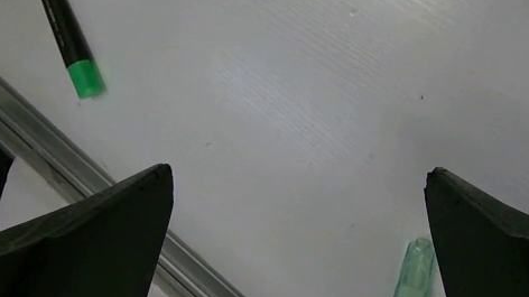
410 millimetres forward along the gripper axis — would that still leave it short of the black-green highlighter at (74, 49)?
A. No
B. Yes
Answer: A
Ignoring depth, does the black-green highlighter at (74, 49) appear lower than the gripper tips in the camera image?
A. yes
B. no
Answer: B
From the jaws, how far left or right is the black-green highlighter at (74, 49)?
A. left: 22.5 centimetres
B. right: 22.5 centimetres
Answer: A
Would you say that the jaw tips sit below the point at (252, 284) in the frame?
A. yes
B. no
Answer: B
